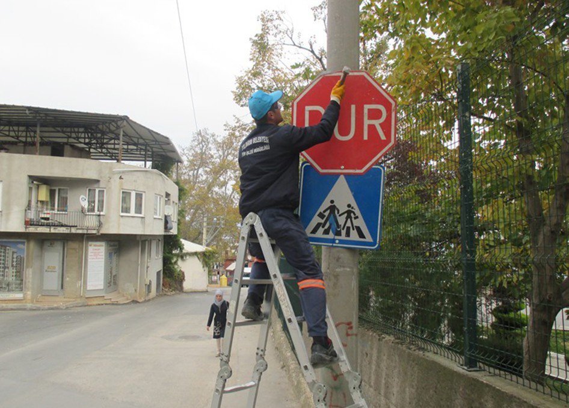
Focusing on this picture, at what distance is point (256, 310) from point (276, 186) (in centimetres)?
92

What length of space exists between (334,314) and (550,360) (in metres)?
1.30

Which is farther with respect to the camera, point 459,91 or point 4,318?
point 4,318

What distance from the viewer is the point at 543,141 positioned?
294 centimetres

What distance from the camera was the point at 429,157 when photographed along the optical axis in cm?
421

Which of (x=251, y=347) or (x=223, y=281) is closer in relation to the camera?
(x=251, y=347)

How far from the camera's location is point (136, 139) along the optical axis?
3747 cm

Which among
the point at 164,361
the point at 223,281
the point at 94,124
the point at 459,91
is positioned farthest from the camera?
the point at 223,281

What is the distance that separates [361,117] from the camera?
10.6 feet

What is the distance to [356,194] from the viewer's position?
3207 millimetres

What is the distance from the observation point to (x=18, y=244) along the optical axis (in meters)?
28.4

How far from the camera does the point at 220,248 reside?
2662 inches

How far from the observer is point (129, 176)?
32125 mm

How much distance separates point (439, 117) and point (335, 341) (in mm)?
2201

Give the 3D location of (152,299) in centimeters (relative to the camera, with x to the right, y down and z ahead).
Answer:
(-974, 703, 3644)

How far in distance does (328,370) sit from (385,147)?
4.77ft

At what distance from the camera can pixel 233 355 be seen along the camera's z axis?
11586 mm

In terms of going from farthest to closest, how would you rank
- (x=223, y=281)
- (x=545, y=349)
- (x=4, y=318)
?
(x=223, y=281), (x=4, y=318), (x=545, y=349)

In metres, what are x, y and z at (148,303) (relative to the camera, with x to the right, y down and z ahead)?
(-9.13, 6.67, 33.09)

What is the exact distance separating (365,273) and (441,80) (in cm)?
223

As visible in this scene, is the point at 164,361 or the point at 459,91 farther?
the point at 164,361

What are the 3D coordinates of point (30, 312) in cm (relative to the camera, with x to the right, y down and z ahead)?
(-1324, 566, 2573)

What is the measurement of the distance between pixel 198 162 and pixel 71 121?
27871 millimetres
